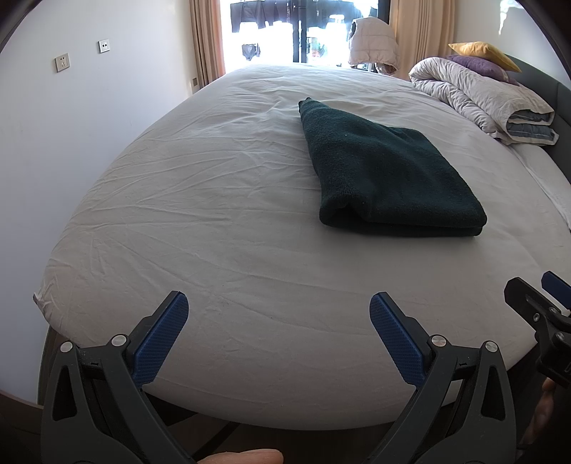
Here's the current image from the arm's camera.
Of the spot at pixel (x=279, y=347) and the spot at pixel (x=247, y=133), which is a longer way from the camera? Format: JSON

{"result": "spot at pixel (x=247, y=133)"}

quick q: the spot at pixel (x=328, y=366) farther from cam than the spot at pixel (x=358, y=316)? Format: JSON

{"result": false}

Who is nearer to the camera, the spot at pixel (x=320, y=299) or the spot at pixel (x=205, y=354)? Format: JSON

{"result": "spot at pixel (x=205, y=354)"}

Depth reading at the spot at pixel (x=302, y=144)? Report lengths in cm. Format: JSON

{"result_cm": 31.0}

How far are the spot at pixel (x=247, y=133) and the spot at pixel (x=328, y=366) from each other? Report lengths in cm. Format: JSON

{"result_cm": 33.4}

